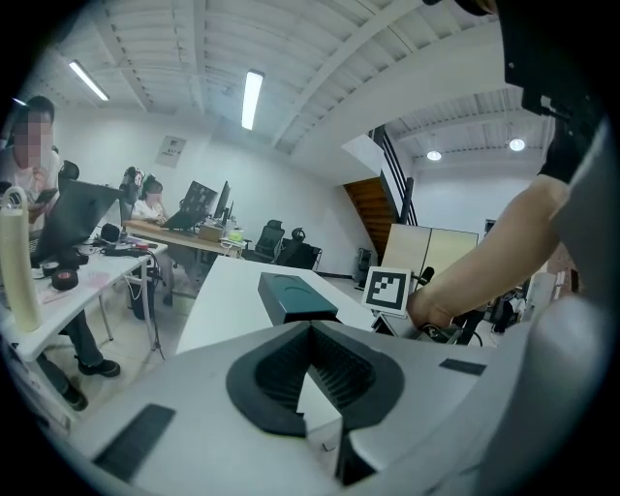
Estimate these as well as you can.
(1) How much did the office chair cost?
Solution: Can't tell from the photo
(2) Looking at this photo, what's the depth of point (258, 263)? Reply in plain English.
Solution: The camera sees point (258, 263) at a depth of 95 cm.
(3) Depth ordering question: point (234, 189) in front of point (307, 207) relative to the camera?
Solution: Yes
(4) Can you tell if point (299, 283) is closer to the camera than the container @ (296, 296)?
Solution: No
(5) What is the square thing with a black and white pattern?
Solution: A fiducial marker tag
(6) closer to camera: point (285, 182) or point (329, 213)? Reply in plain English.
Solution: From the camera's viewpoint, the closer of point (285, 182) and point (329, 213) is point (285, 182).
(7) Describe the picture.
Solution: A fisheye view from a gripper shows its dark jaws by a dark teal box on a white table, with a person's arm at right and people at desks with computers in a white-walled office.
